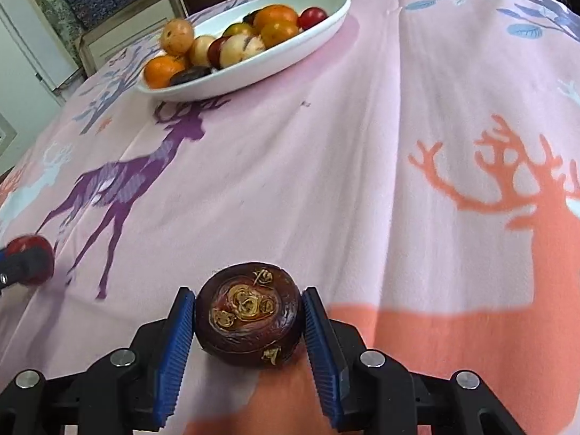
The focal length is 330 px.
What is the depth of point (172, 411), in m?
0.075
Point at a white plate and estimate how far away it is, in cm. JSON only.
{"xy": [248, 72], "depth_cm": 24.9}
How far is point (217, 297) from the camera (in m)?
0.114
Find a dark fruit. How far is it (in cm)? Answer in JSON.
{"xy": [248, 313], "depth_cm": 10.9}
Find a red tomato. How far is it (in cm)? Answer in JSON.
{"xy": [310, 16], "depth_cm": 28.0}
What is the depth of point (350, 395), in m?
0.067
